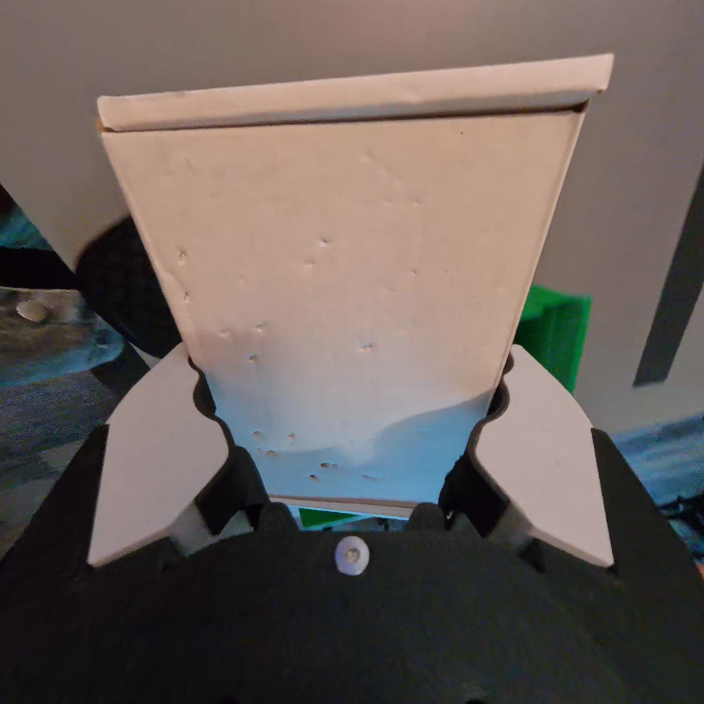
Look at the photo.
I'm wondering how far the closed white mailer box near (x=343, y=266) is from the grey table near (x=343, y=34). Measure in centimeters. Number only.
22.4
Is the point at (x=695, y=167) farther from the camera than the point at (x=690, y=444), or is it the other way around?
point at (x=690, y=444)
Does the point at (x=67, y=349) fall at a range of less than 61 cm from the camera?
yes
